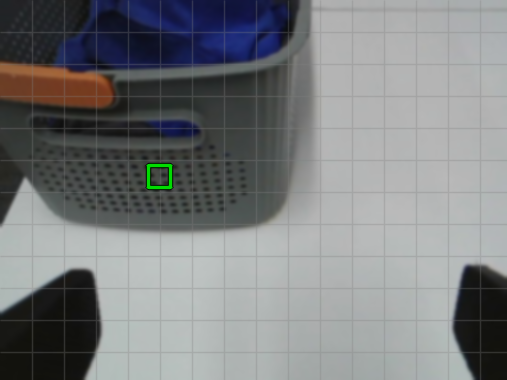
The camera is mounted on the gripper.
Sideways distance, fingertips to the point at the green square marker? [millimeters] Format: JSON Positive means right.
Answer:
{"right_mm": -89}
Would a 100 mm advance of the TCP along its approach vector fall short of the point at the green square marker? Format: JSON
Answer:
{"estimate": true}
